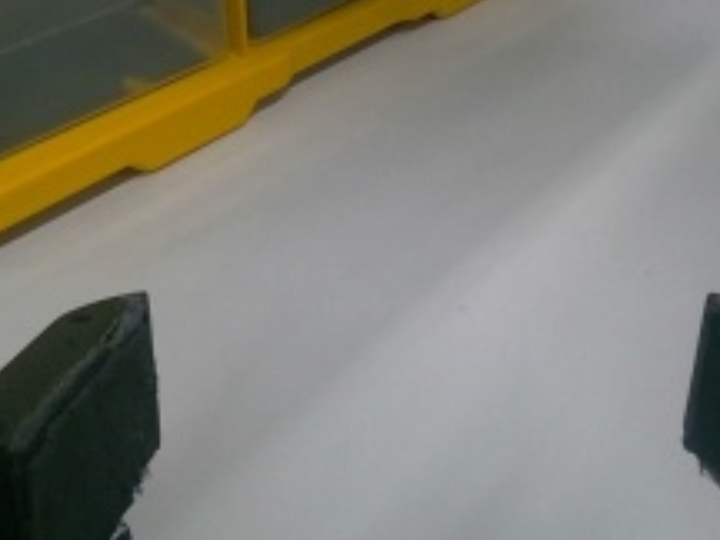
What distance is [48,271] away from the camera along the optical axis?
0.829 feet

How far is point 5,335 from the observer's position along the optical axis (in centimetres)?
23.3

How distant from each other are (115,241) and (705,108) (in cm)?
27.8

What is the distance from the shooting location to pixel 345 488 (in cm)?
20.2

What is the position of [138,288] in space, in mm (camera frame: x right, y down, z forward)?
(-76, 6, 249)

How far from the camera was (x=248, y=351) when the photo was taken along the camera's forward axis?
0.23 metres

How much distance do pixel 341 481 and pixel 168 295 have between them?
0.09 m

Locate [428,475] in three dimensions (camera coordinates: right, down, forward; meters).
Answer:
(0.020, 0.059, 0.207)

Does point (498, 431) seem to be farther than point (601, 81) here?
No

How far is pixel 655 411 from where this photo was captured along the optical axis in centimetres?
22.6

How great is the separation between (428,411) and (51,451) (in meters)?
0.17

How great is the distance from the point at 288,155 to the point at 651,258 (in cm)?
15.1

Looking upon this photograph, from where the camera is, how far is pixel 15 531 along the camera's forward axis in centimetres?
6.3

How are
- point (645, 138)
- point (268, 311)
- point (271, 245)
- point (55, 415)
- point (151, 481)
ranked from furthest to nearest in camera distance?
point (645, 138)
point (271, 245)
point (268, 311)
point (151, 481)
point (55, 415)

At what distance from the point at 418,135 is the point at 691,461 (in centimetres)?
17.4

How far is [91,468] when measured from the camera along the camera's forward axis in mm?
74

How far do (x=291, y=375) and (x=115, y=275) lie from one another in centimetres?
7.6

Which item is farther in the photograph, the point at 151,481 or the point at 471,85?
the point at 471,85

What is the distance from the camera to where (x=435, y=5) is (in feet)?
1.25

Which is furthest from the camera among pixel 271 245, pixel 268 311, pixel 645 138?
pixel 645 138

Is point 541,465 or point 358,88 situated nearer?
point 541,465

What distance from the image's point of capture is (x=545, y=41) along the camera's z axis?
385mm

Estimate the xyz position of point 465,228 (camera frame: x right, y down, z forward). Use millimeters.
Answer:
(41, -16, 280)
